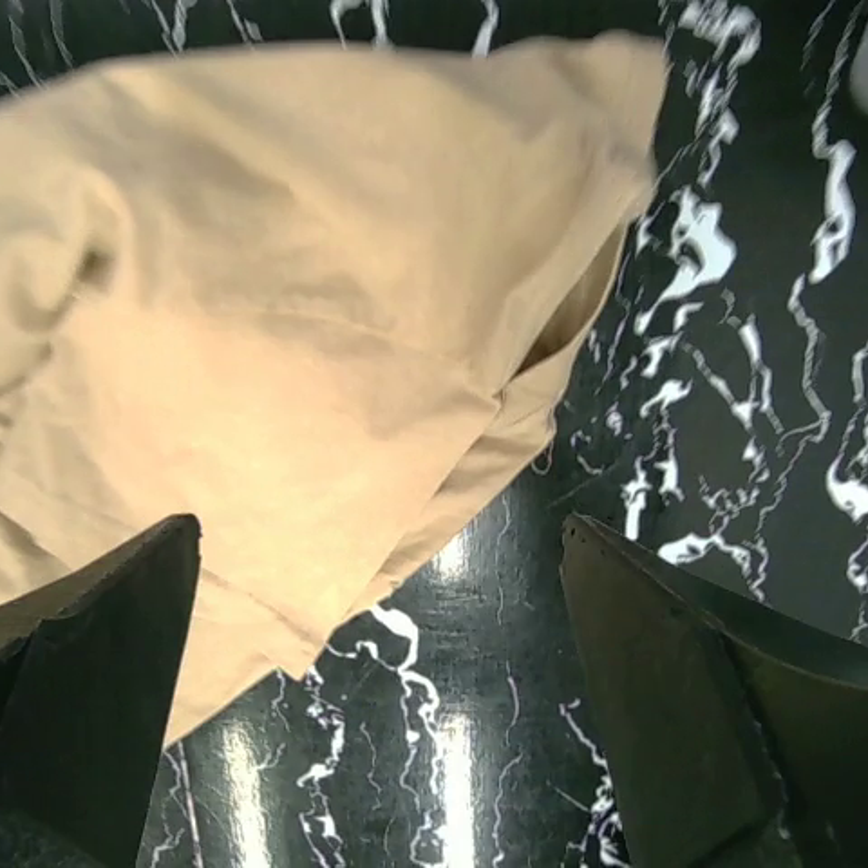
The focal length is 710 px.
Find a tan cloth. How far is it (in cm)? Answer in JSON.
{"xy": [277, 293], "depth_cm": 29.0}
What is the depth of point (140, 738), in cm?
11.4
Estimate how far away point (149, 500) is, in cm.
31.8
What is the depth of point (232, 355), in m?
0.29
